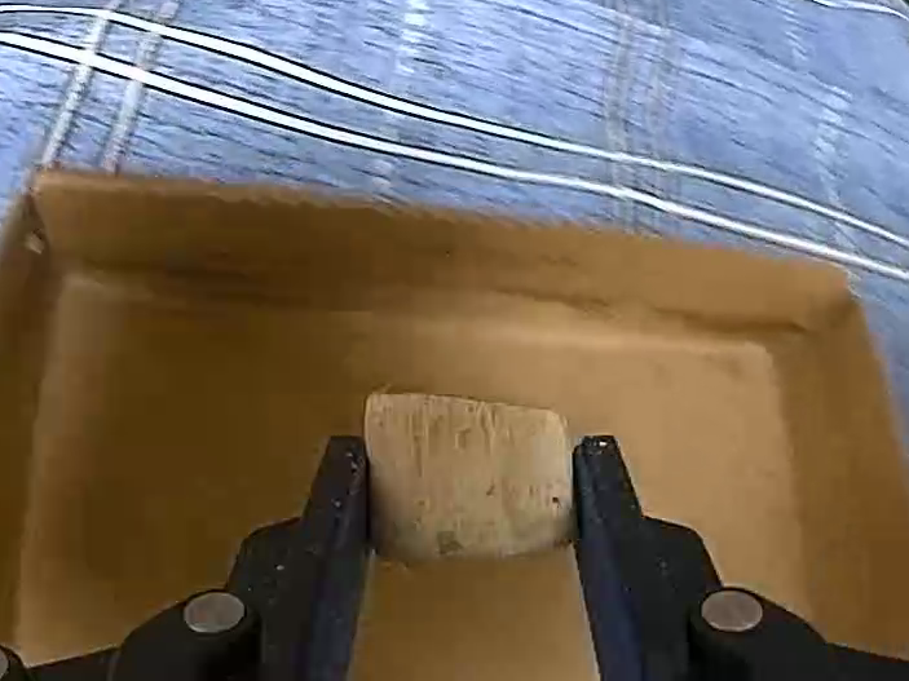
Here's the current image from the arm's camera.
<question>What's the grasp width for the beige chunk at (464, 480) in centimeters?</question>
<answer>About 2.8 cm</answer>
